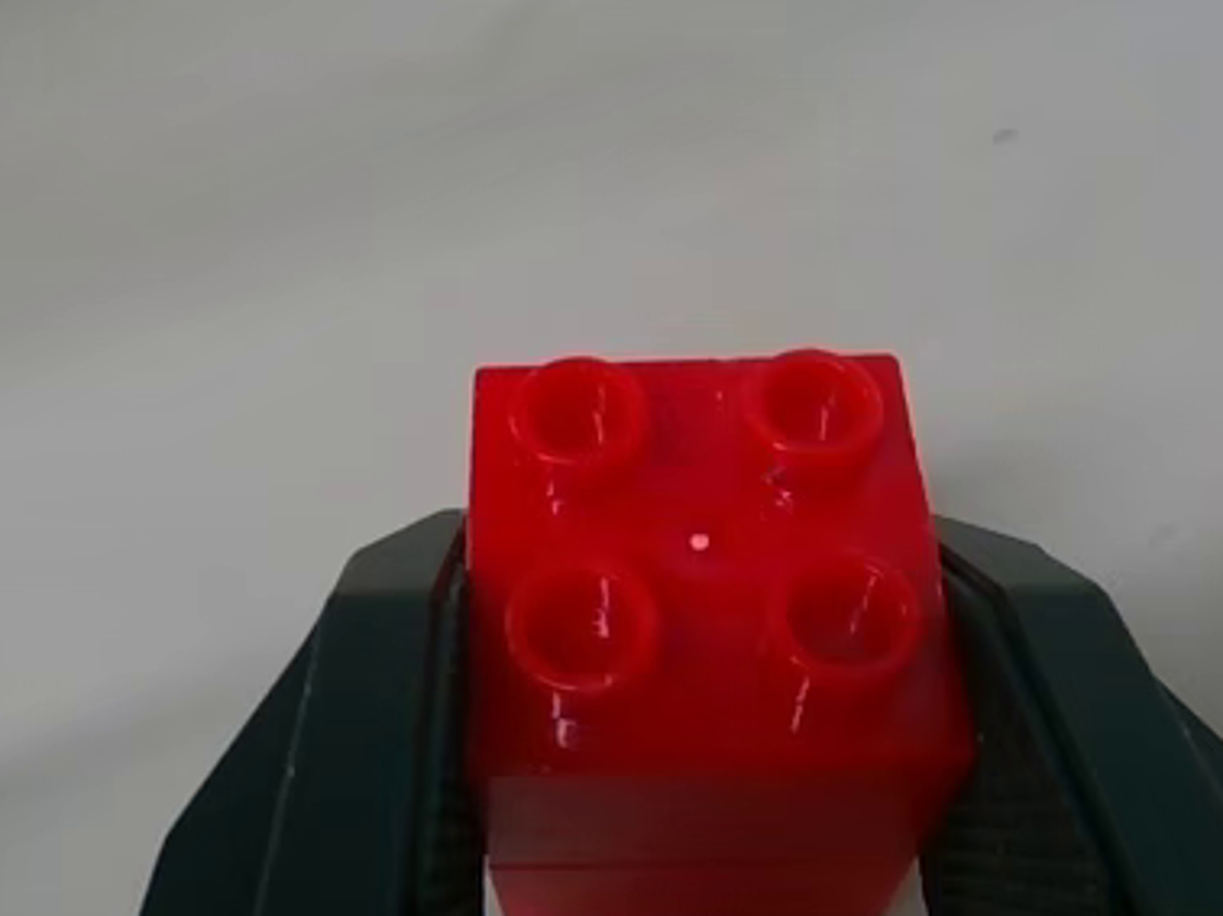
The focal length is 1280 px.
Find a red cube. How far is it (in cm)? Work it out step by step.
Pixel: (710, 626)
Edges: (477, 648), (949, 635)
Size in pixels = √((949 − 477)² + (648 − 635)²) = 472 px
Real size ≈ 2.9 cm
Depth = focal length × real size / size in pixels = 1280 × 2.9 / 472 = 7.9 cm
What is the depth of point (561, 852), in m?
0.085
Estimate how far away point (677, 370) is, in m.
0.087
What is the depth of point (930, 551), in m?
0.080
